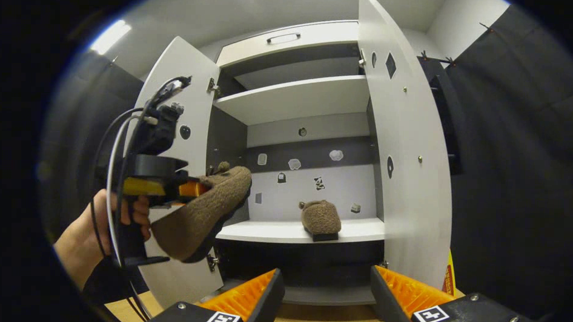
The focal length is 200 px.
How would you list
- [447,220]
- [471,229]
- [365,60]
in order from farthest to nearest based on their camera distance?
[471,229] > [365,60] > [447,220]

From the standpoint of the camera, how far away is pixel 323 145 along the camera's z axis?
737 millimetres

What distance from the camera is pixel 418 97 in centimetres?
15.5

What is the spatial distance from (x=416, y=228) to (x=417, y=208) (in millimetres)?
29

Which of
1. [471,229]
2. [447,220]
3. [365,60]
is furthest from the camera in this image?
[471,229]

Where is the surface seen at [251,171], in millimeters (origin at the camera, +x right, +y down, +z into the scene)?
(-147, 48, 800)

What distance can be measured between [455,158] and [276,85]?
2.712ft

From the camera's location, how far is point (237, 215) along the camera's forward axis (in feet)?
2.25

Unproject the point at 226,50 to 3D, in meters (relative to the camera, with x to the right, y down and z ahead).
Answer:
(-0.240, -0.458, 0.579)

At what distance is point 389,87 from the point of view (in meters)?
0.25

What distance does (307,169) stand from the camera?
2.423 ft

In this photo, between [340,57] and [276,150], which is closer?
[340,57]

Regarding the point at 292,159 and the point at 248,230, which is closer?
the point at 248,230

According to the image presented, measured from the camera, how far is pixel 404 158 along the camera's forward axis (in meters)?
0.22

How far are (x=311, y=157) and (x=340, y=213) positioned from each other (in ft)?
0.89

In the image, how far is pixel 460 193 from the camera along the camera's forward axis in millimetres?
585

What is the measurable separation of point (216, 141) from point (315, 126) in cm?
38.6

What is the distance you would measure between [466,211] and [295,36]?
103.9 cm

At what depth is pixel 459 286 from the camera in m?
0.44

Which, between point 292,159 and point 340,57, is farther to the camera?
point 292,159

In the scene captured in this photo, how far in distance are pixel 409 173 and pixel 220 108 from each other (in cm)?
56.7

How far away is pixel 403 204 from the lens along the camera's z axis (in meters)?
0.23

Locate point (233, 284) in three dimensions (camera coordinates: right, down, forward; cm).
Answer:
(-19.8, 44.0, 49.6)
